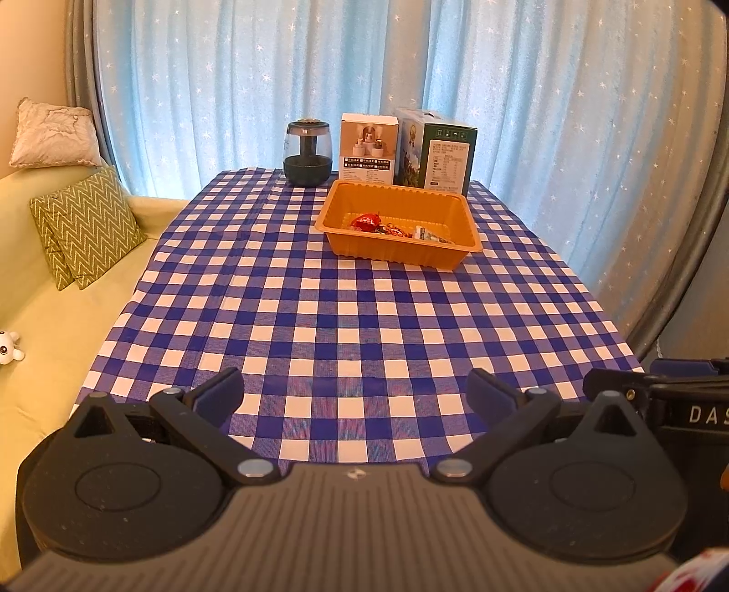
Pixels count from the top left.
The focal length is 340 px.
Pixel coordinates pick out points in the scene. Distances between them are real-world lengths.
What's the length of the vector from pixel (308, 89) to pixel (305, 11)? Roughly is fine. Answer: 0.27 m
What's the depth to pixel (103, 234)? Roughly is fine. Answer: 1.00 m
Can you tell me which is farther away, pixel (308, 89) or pixel (372, 289)? Answer: pixel (308, 89)
Please report the distance between the lens and pixel (215, 68). Roughly is fine. Answer: 0.91 m
